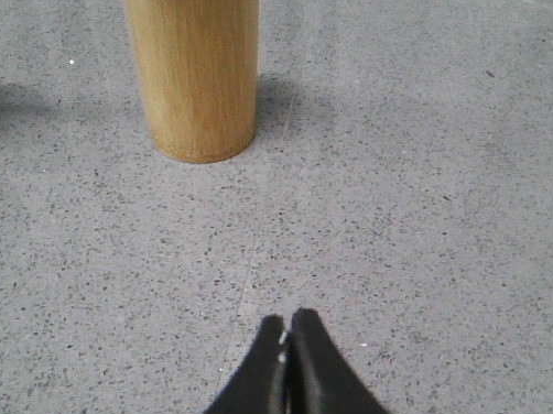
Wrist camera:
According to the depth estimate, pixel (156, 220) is 34.8 cm from the camera.
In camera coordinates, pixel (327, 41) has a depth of 51.2 cm.
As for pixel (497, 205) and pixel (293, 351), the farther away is pixel (497, 205).
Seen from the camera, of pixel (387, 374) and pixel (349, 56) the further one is pixel (349, 56).
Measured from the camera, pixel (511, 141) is 42.2 cm away.
